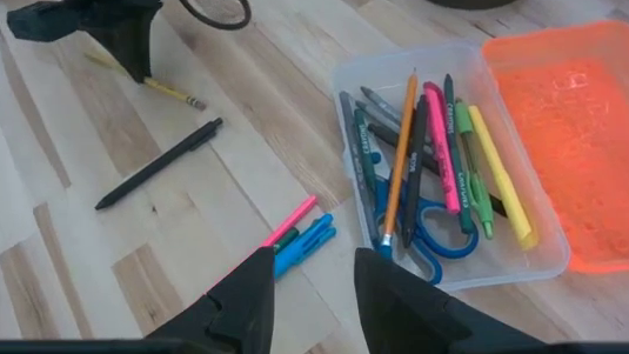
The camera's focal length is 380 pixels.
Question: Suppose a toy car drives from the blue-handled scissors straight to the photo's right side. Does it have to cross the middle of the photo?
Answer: no

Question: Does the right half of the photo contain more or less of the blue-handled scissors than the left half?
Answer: more

